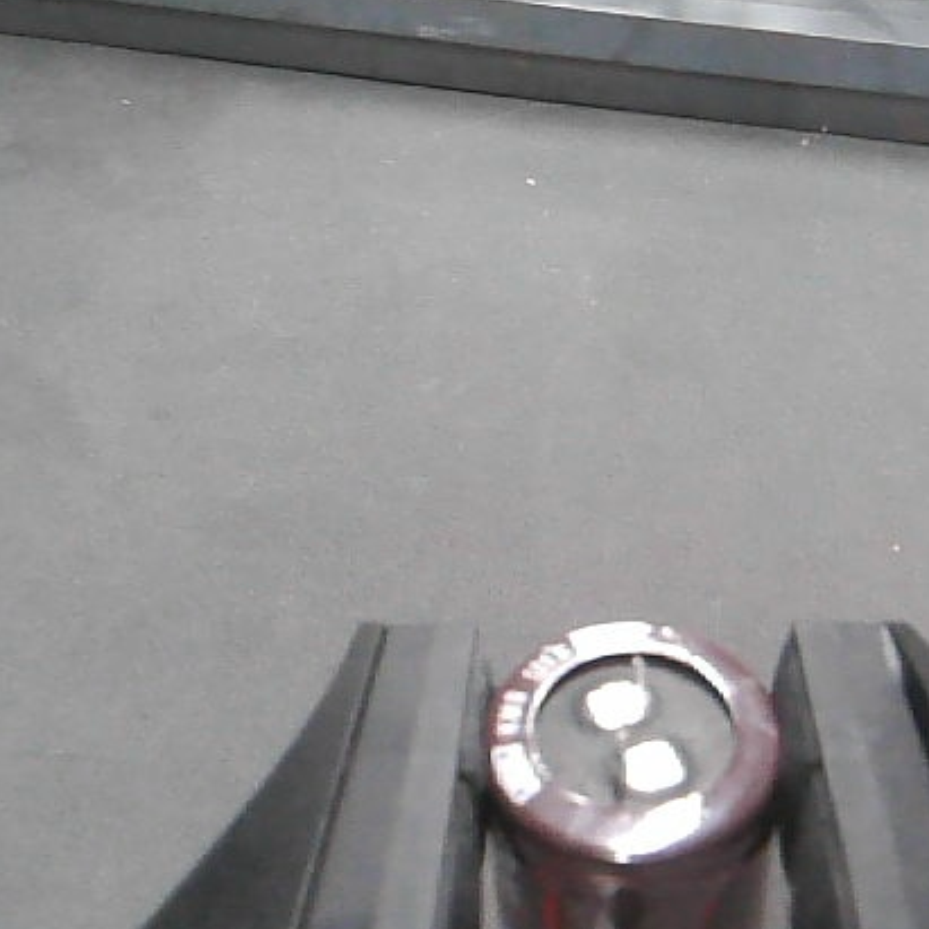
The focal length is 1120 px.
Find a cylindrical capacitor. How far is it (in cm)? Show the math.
Pixel: (629, 733)
Endpoints: (498, 801), (769, 801)
Size in pixels = 769 − 498 = 271 px
True size ≈ 2.4 cm
Depth = focal length × true size ÷ size in pixels = 1120 × 2.4 ÷ 271 = 9.9 cm
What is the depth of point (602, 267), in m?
0.729
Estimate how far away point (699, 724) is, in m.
0.105
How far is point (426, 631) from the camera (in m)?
0.111
